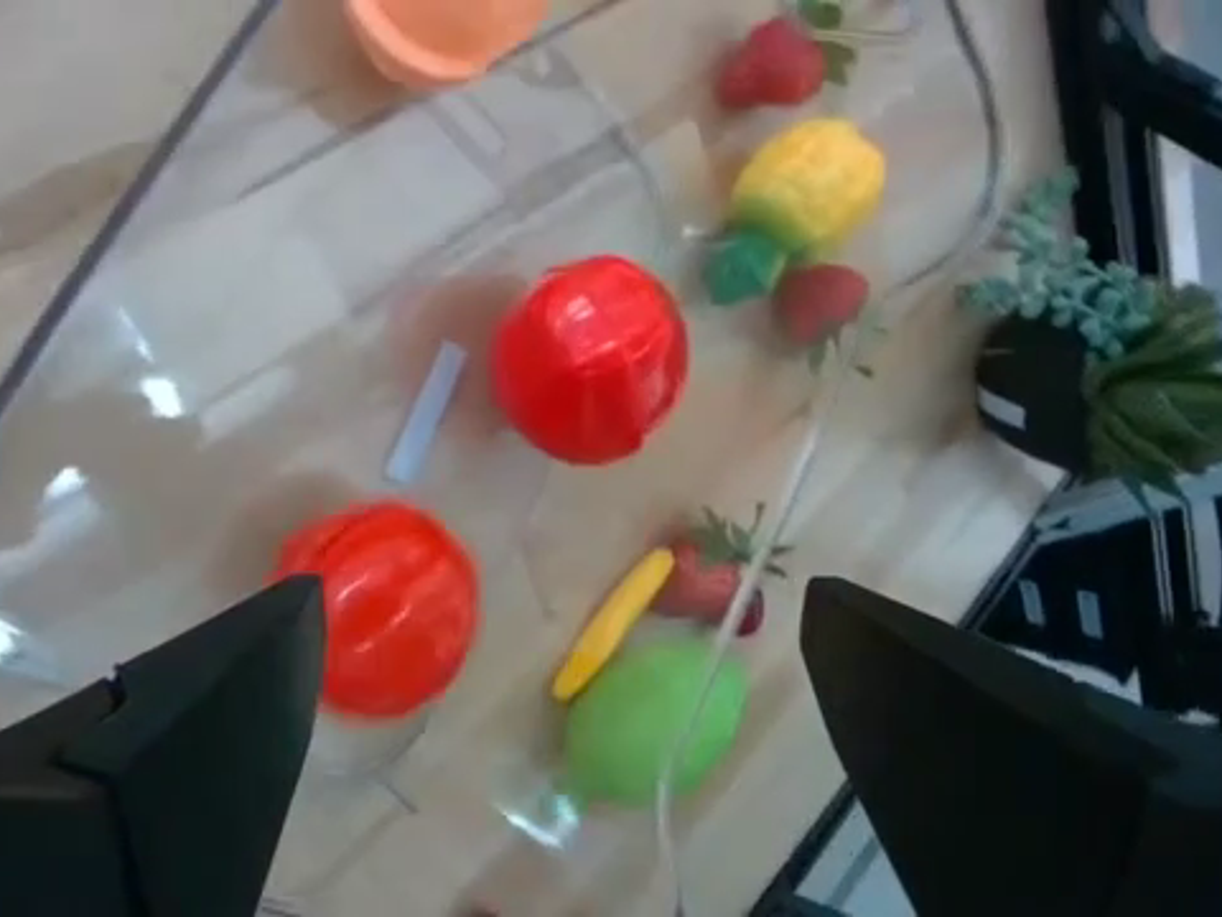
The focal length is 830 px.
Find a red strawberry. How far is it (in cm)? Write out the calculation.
Location: (772, 75)
Endpoints: (741, 46), (798, 104)
Size in the image = √((798 - 741)² + (104 - 46)²) = 81 px
Real size ≈ 2.9 cm
Distance from the camera = focal length · real size / size in the image = 830 · 2.9 / 81 = 29.7 cm
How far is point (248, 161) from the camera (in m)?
0.209
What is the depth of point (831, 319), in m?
0.330
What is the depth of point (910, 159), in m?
0.377
